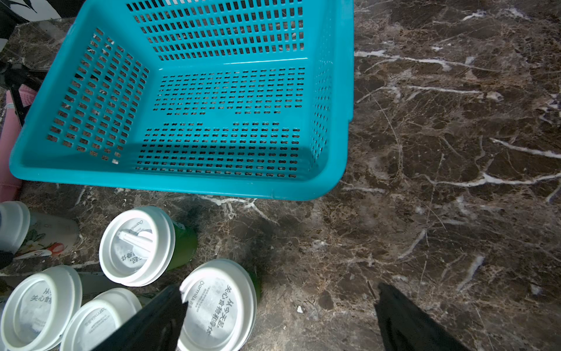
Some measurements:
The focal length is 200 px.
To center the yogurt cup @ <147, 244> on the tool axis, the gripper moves 131 millimetres to the left and 52 millimetres down.
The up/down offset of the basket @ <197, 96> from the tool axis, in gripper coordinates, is 58 millimetres up.
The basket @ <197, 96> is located 320 millimetres from the end effector's fingertips.
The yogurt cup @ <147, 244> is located 164 millimetres from the end effector's fingertips.
